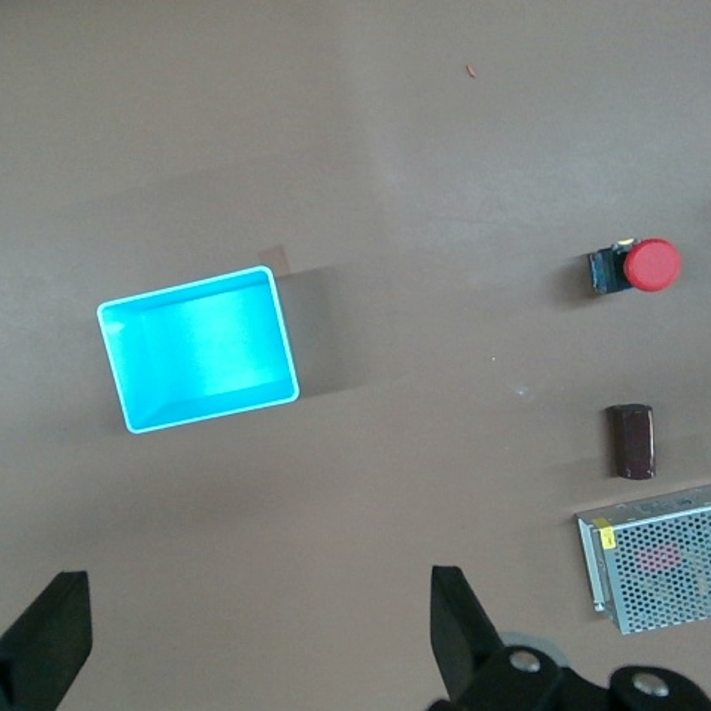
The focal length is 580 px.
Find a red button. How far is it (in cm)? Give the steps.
Position in the image: (655, 261)
Edge pixels: (625, 265), (680, 265)
Size in pixels = 680 - 625 = 55 px
True size ≈ 3.9 cm
Distance from the camera = focal length * true size / size in pixels = 580 * 3.9 / 55 = 41.1 cm
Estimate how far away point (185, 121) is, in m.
0.501
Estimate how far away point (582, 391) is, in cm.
50.6
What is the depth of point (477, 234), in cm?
49.7
